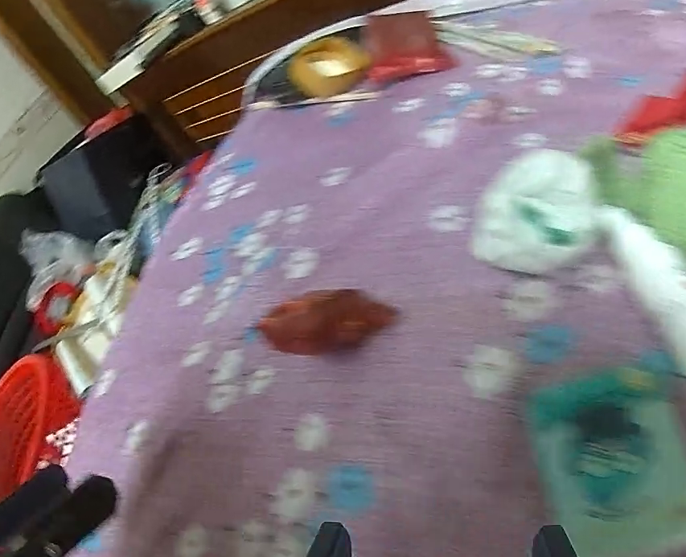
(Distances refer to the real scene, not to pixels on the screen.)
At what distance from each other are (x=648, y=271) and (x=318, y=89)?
15.71 inches

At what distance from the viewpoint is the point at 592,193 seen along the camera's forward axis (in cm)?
21.6

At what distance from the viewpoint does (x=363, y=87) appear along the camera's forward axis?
1.629 ft

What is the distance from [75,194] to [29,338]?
1.236 ft

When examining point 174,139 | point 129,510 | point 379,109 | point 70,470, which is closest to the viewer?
point 129,510

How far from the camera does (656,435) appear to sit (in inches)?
5.61

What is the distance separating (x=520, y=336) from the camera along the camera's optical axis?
0.222m

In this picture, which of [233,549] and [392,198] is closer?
[233,549]

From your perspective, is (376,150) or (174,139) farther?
(174,139)

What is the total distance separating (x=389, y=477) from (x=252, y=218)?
10.72 inches

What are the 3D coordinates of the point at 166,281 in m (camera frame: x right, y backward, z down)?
(-0.159, -0.427, -0.004)

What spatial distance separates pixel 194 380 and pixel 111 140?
107.8 cm

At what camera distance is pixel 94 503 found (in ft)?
0.517

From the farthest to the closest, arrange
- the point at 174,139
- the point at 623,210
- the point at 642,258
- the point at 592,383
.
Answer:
1. the point at 174,139
2. the point at 623,210
3. the point at 642,258
4. the point at 592,383

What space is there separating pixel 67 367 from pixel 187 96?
0.682m

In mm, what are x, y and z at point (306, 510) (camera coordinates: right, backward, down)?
(-21, -217, 109)

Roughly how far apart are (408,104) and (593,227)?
0.252 meters

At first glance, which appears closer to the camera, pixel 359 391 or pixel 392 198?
pixel 359 391

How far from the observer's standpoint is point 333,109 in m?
0.491

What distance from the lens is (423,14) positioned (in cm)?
54.4

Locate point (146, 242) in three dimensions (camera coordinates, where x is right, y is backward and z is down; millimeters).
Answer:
(-451, -1080, -103)

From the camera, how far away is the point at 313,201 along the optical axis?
38.6 centimetres

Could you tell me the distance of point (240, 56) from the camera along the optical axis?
0.981 m
